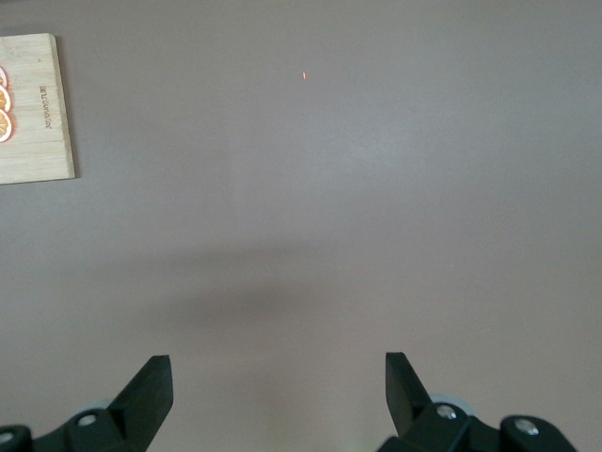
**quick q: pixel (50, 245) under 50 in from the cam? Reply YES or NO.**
YES

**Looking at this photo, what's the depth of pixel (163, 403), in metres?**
0.141 m

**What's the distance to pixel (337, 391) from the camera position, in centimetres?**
66.6 cm

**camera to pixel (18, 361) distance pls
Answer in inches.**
26.6 in

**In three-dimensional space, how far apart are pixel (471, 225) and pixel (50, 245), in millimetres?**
750 mm

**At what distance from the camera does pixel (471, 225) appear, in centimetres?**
63.0 cm

